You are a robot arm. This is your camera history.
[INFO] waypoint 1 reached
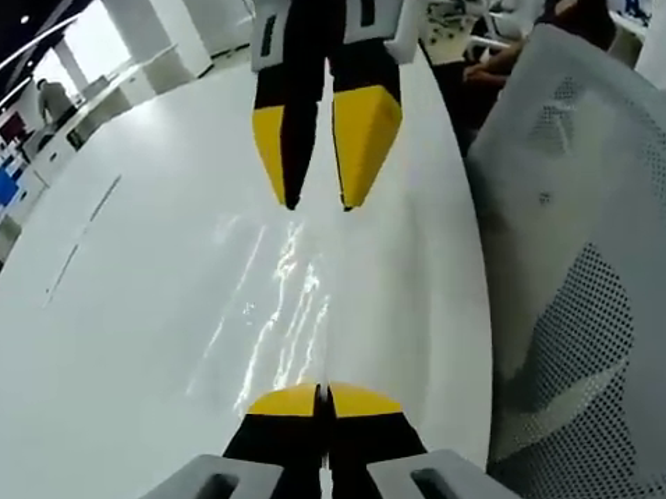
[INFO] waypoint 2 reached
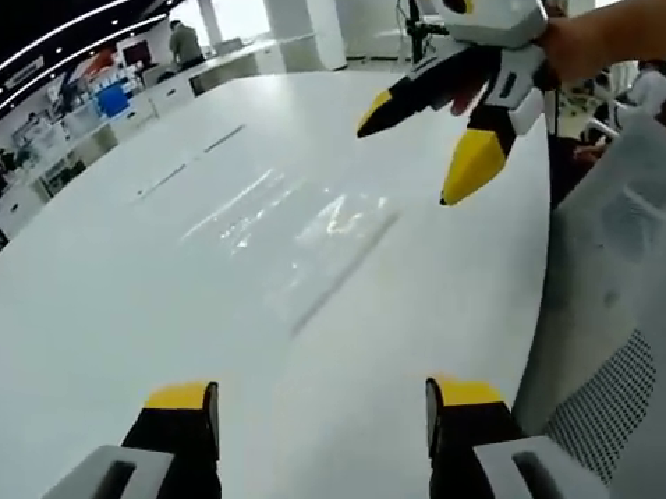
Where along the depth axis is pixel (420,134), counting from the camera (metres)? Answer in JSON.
{"result_m": 0.428}
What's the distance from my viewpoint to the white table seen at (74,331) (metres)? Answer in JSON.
{"result_m": 0.247}
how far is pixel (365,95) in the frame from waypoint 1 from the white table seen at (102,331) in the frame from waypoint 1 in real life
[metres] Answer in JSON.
{"result_m": 0.340}
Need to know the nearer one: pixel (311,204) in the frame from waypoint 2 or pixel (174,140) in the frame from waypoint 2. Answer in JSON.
{"result": "pixel (311,204) in the frame from waypoint 2"}
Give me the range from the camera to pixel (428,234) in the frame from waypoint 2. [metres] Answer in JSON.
{"result_m": 0.275}
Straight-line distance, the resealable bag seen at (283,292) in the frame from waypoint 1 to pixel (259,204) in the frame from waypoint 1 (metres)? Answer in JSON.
{"result_m": 0.111}
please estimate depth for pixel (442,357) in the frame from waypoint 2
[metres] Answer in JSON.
{"result_m": 0.190}
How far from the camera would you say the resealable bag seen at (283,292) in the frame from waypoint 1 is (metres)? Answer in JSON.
{"result_m": 0.230}
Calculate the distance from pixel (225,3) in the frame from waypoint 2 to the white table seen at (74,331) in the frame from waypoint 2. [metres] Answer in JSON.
{"result_m": 6.037}
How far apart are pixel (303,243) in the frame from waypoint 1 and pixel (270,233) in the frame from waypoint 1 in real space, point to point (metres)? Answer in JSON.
{"result_m": 0.036}
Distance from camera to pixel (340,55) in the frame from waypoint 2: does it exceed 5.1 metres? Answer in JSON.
{"result": false}
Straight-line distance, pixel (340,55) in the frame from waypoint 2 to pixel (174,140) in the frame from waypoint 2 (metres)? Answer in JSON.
{"result_m": 4.388}
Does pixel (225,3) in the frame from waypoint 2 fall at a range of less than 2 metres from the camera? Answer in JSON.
{"result": false}
